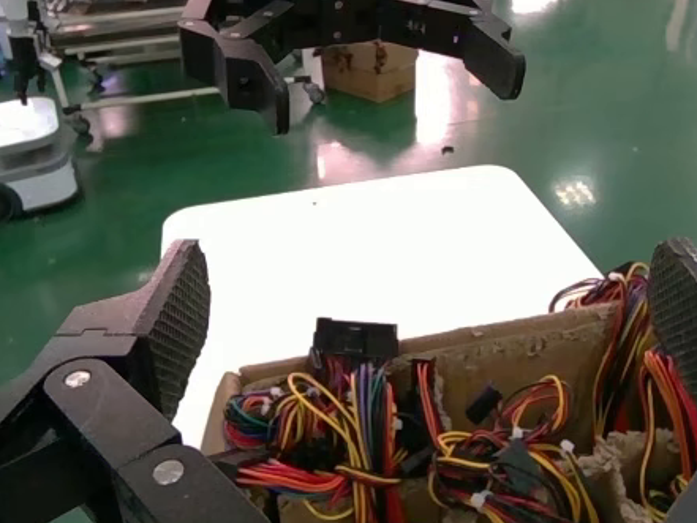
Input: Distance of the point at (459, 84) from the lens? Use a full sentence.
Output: From the lens, the point at (459, 84) is about 3.21m away.
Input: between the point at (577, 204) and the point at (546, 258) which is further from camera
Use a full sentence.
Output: Of the pair the point at (577, 204) and the point at (546, 258), the one farther out is the point at (577, 204).
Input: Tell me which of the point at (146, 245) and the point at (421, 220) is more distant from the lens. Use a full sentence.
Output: When the point at (146, 245) and the point at (421, 220) are compared by camera distance, the farther is the point at (146, 245).
